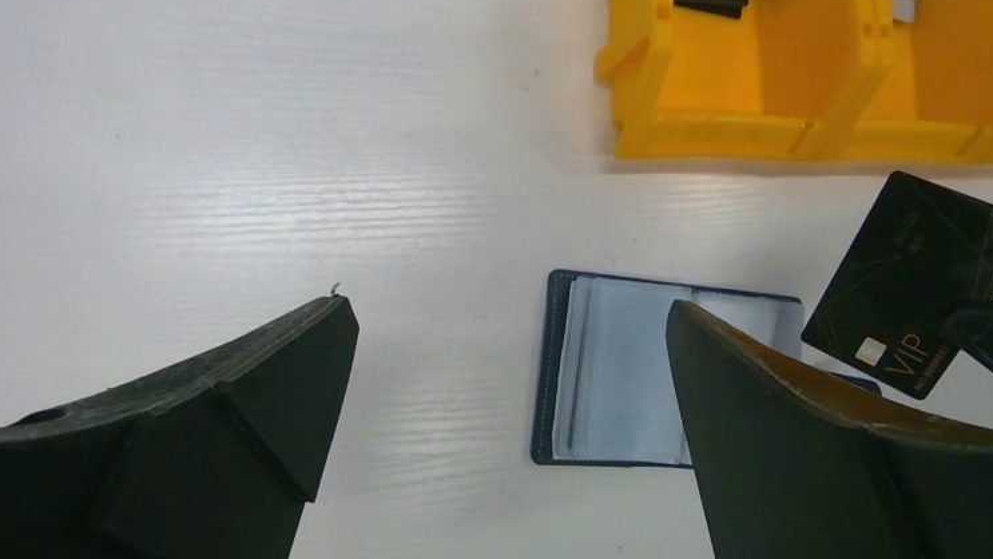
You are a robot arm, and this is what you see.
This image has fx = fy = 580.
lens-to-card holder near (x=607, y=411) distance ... 12.5 inches
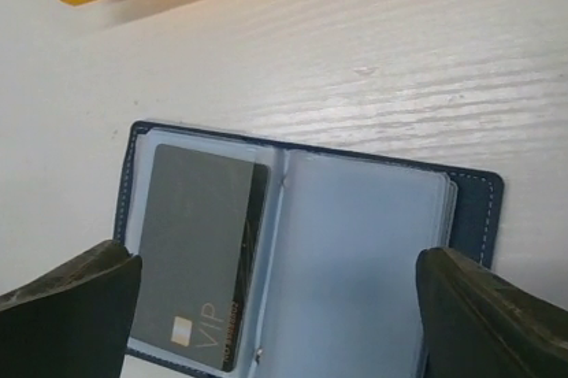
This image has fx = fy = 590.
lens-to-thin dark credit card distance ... 9.6 inches
